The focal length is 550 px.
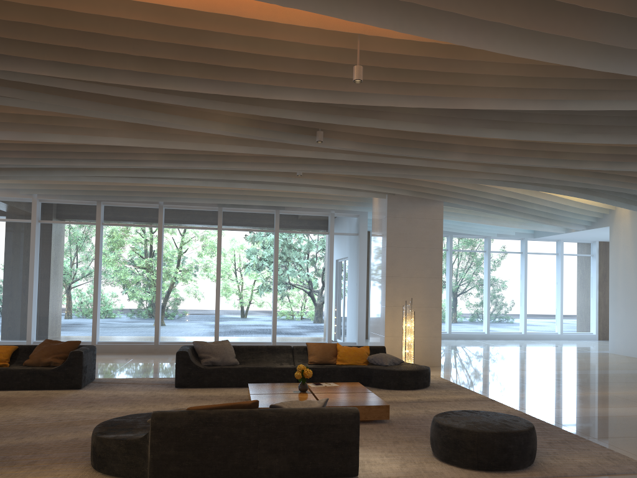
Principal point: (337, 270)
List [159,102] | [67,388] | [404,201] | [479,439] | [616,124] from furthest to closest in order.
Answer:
[404,201]
[67,388]
[616,124]
[159,102]
[479,439]

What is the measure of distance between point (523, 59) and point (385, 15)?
6.60 feet

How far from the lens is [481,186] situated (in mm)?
11791

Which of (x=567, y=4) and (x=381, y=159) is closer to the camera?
(x=567, y=4)

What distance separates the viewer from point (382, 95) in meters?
5.76

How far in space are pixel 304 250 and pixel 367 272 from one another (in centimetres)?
447

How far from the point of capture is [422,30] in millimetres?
4177

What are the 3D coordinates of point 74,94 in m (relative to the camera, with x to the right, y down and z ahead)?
(-2.85, -1.91, 5.98)

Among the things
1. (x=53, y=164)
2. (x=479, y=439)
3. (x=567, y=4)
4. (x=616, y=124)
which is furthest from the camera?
(x=53, y=164)

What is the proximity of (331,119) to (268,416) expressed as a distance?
356 cm

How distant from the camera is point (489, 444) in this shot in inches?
188

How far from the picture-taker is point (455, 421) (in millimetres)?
5167

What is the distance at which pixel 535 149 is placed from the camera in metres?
8.01

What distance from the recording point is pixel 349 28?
198 inches

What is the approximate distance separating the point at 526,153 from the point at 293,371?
15.9ft

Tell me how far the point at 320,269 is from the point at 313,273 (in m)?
0.21

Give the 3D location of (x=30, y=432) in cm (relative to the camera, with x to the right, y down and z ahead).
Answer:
(-321, 169, 575)

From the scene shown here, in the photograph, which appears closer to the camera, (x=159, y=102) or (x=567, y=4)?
(x=567, y=4)

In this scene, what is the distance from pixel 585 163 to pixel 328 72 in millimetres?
4826

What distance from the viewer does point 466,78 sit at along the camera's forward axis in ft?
18.3

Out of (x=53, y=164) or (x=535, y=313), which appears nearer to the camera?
(x=53, y=164)

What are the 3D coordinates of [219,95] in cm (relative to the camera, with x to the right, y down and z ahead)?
(-128, -189, 596)

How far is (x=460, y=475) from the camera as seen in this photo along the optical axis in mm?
4699
